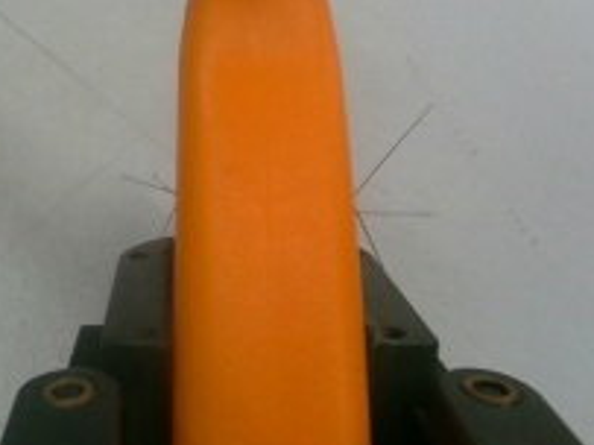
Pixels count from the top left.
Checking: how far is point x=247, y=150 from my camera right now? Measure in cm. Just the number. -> 8.3
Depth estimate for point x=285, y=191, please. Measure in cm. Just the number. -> 8.1
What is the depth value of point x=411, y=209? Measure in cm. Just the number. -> 21.0
